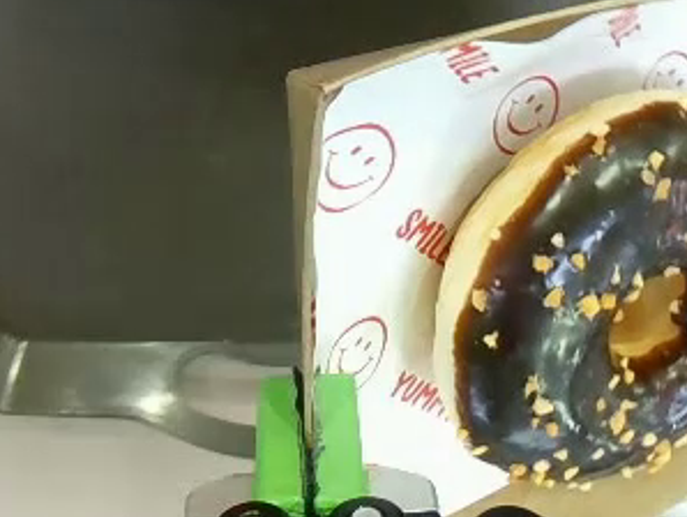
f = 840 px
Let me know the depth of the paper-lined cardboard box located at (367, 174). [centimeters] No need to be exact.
Approximately 14 centimeters.
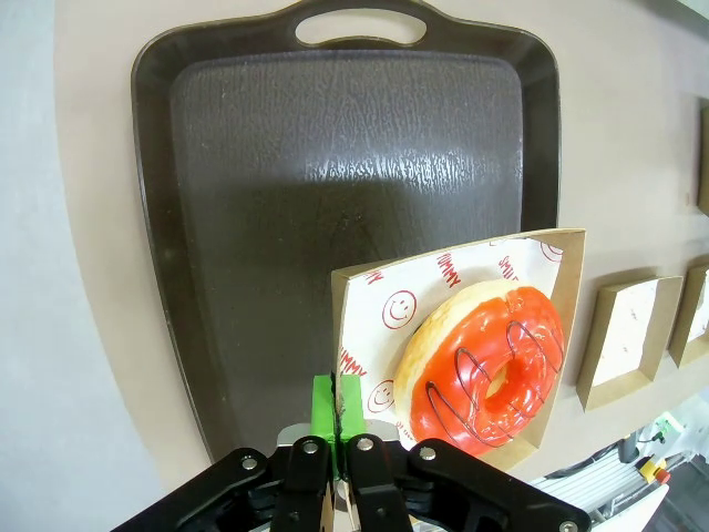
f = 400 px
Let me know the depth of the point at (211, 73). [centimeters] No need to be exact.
Approximately 22 centimeters.
